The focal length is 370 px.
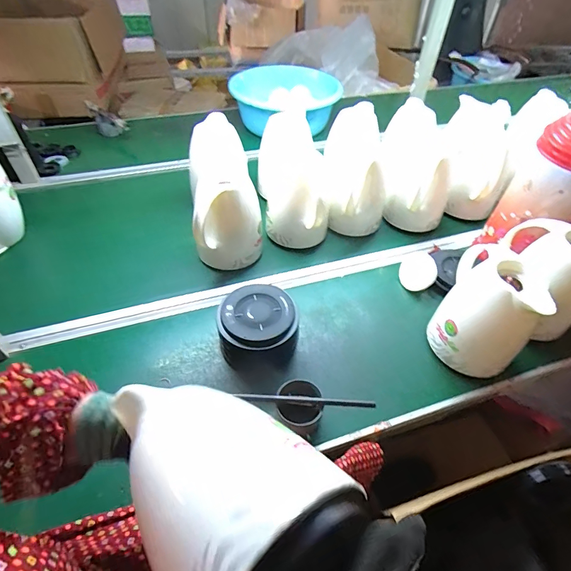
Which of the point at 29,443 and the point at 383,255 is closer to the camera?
the point at 29,443

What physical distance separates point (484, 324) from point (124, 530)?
1.979 ft

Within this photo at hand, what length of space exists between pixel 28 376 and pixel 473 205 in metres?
0.99

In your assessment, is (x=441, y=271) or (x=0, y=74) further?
(x=0, y=74)

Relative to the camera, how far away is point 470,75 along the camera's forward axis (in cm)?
229.1

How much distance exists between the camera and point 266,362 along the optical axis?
67.6 cm

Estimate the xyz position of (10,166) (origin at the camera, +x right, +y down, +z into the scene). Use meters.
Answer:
(-0.662, -0.287, 0.879)

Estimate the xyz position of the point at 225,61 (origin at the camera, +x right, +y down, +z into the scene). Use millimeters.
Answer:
(-335, -1247, 2033)

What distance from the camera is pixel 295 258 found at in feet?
2.88

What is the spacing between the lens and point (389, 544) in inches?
8.49

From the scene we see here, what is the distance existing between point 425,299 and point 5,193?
89.7cm

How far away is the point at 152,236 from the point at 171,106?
720 mm

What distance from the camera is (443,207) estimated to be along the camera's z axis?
942mm

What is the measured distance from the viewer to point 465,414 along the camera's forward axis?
1064 mm

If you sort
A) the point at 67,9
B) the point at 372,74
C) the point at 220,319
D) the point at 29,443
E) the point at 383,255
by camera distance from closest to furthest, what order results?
1. the point at 29,443
2. the point at 220,319
3. the point at 383,255
4. the point at 67,9
5. the point at 372,74

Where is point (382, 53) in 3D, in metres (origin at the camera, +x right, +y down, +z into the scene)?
(0.602, -1.432, 2.258)

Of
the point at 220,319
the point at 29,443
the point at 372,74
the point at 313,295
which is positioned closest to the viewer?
the point at 29,443

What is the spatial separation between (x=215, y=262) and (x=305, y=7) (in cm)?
204.9

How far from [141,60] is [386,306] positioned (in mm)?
1247

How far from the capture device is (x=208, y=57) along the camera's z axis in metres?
1.95

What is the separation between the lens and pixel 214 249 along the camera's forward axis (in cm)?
77.0

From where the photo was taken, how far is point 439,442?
3.384ft

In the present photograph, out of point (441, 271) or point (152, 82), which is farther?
point (152, 82)
